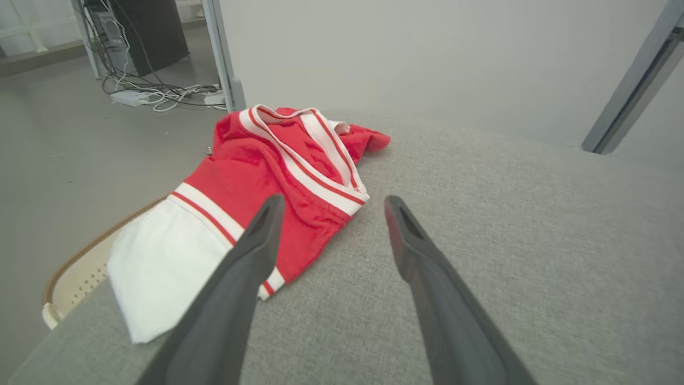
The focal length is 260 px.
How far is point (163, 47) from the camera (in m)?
1.614
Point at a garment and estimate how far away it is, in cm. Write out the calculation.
Location: (256, 182)
Opposite edges: (132, 341), (329, 120)
Size in pixels = sqrt((329 - 132)^2 + (341 - 120)^2) = 296 px
Actual size: about 21.2 cm
Depth = focal length * actual size / size in pixels = 260 * 21.2 / 296 = 18.6 cm
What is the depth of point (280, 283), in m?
0.166
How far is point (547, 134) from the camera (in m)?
0.577
